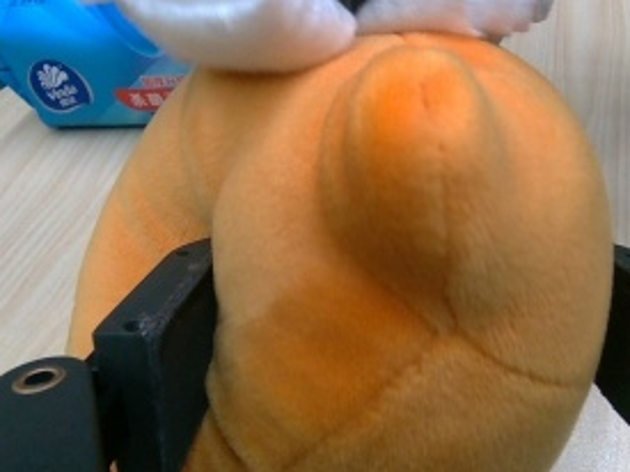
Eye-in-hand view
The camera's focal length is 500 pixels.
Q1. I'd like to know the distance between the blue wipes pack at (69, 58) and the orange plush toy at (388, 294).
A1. approx. 24.1 centimetres

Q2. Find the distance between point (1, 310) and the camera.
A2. approx. 21.7 centimetres

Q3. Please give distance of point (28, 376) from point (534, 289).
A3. approx. 6.4 centimetres

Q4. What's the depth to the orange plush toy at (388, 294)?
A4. approx. 6.3 centimetres

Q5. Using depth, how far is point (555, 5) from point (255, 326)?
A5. approx. 30.2 centimetres

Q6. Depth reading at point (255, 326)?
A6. approx. 7.0 centimetres

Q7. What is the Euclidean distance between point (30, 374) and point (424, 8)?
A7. approx. 7.5 centimetres

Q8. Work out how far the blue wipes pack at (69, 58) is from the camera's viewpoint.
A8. approx. 24.8 centimetres

